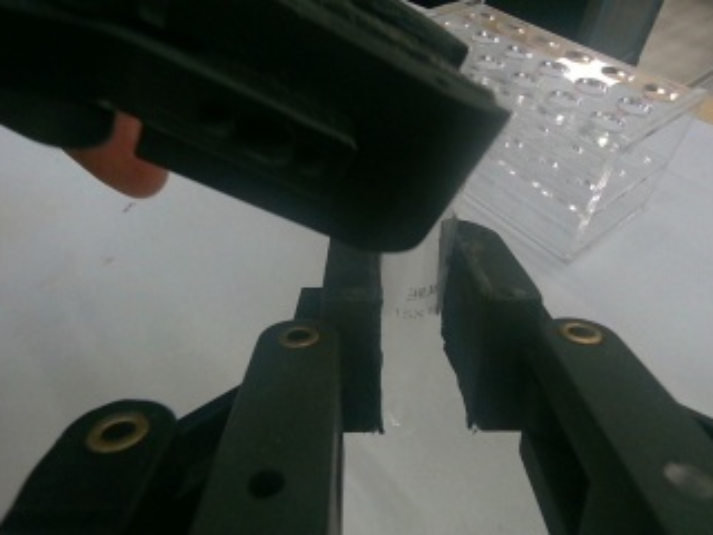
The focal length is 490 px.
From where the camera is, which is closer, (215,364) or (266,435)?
(266,435)

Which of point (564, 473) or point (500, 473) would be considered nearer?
point (564, 473)

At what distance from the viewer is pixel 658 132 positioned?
0.728 ft

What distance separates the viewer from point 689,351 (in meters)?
0.215

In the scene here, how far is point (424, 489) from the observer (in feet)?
0.569

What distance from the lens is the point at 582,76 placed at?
24.5 cm

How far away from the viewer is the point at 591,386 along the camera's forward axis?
6.1 centimetres

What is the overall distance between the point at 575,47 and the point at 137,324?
0.277 meters

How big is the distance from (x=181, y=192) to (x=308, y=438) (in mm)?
260

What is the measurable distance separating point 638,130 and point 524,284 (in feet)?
0.592

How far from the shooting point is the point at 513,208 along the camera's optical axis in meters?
0.277

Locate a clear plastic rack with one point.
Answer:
(573,134)

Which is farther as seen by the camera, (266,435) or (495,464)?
(495,464)

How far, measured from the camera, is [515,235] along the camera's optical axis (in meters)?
0.267

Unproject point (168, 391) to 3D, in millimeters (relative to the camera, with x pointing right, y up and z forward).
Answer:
(-76, -50, 199)

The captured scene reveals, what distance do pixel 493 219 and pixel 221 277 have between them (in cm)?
15.3

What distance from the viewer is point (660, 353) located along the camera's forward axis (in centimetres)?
21.4

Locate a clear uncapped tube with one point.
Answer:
(411, 304)

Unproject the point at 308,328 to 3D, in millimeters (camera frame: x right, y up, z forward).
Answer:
(-7, -9, 74)
